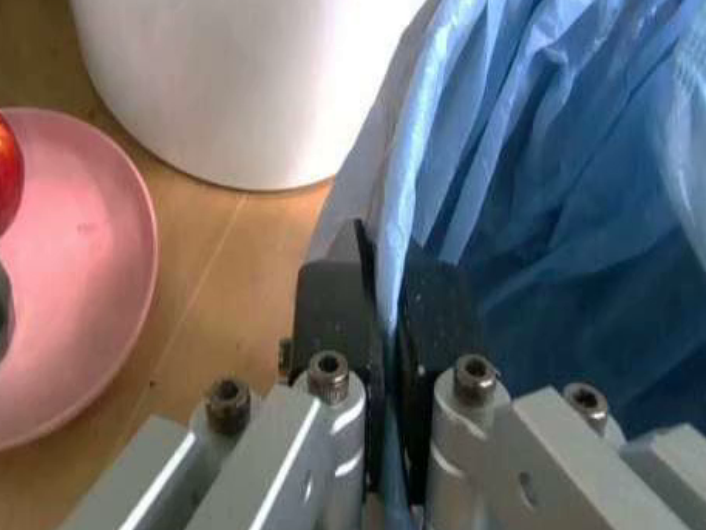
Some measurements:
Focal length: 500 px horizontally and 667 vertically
Is the point at (314, 33) or is the point at (176, 444) the farther one from the camera?
point at (314, 33)
distance from camera to the point at (138, 283) (m)? Just the number.
0.389
How far away from the viewer does the point at (314, 189) sit (m)? Just the number.
0.486
Tell me how far into the scene the point at (230, 464) sits, measured from the camera. (Unit: m) Just the number.
0.072
